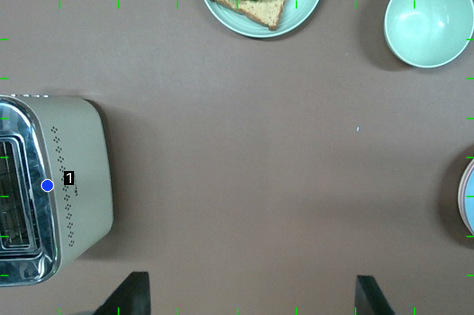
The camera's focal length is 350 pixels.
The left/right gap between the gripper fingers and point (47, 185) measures 28 centimeters left.
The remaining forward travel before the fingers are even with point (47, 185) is 27 centimeters.
